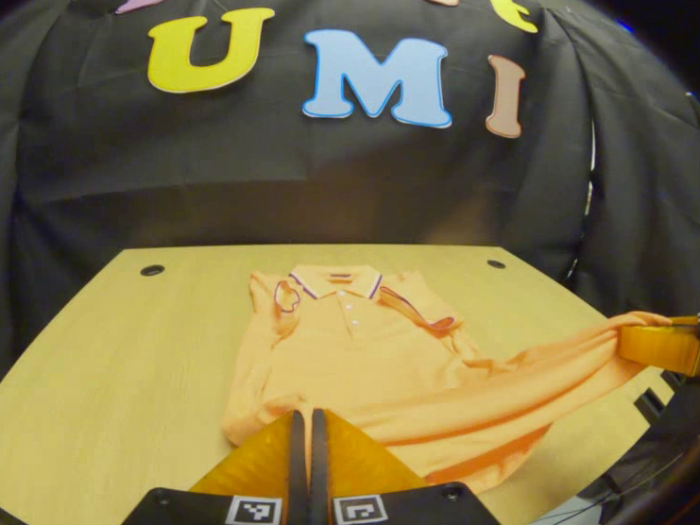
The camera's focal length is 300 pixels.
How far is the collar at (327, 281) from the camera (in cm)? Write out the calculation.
Physical size ≈ 16.7 cm
Edges: (296, 281), (380, 282)
Size in pixels = √((380 − 296)² + (282 − 281)²) = 84 px
Distance from the camera = focal length × physical size ÷ size in pixels = 300 × 16.7 ÷ 84 = 59.6 cm
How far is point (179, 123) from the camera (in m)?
0.640
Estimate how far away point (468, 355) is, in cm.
38.4
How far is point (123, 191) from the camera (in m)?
0.699
